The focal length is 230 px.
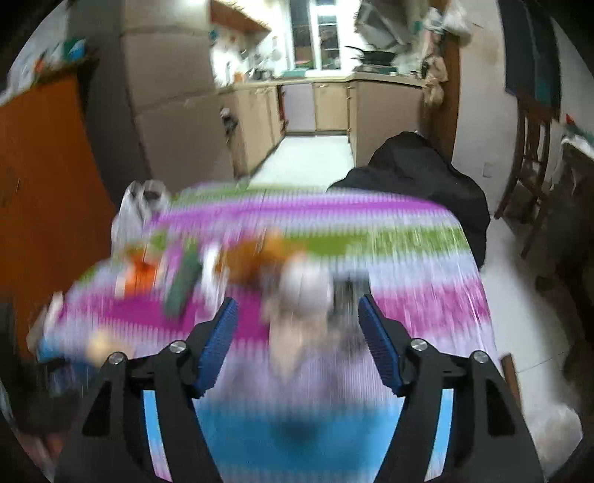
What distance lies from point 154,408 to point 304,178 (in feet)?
5.782

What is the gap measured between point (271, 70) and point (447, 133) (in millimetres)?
2453

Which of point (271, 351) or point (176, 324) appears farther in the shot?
point (176, 324)

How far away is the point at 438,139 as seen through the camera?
3.676 feet

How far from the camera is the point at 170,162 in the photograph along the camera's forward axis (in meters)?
0.768

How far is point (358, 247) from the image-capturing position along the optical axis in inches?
11.52

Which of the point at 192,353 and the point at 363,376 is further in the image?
the point at 363,376

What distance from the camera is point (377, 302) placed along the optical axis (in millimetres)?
226

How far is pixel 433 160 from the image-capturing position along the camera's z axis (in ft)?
3.355

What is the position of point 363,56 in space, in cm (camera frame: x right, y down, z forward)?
(56.8, -166.7, 143.4)

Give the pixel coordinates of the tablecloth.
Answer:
(390, 260)

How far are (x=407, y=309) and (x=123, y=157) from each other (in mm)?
994

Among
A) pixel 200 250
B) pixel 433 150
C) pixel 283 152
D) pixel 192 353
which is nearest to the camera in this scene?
pixel 192 353

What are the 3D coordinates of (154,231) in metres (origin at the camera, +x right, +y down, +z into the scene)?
(-0.275, -0.025, 0.371)

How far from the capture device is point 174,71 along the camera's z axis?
2.038 feet

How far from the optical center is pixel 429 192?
849 millimetres

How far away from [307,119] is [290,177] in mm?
1436

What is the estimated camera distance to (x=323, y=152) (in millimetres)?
2215
